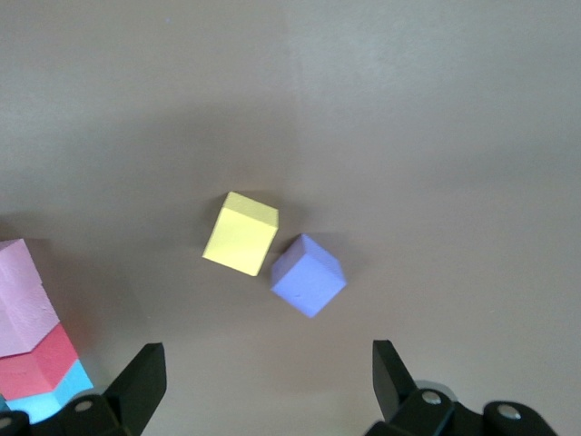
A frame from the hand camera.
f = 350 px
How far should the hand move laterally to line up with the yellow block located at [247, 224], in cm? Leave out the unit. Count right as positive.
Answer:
-3.4
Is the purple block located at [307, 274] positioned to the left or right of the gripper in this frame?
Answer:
right
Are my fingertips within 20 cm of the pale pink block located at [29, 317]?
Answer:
nope
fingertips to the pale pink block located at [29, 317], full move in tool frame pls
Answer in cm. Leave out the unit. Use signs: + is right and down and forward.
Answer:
(-30.1, 8.6, 24.7)
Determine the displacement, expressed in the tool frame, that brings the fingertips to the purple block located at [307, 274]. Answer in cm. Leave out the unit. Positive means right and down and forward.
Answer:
(2.9, 2.7, 22.1)
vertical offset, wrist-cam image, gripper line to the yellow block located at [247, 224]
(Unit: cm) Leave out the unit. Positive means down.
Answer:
-3.1
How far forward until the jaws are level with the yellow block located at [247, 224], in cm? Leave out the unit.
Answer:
20.3
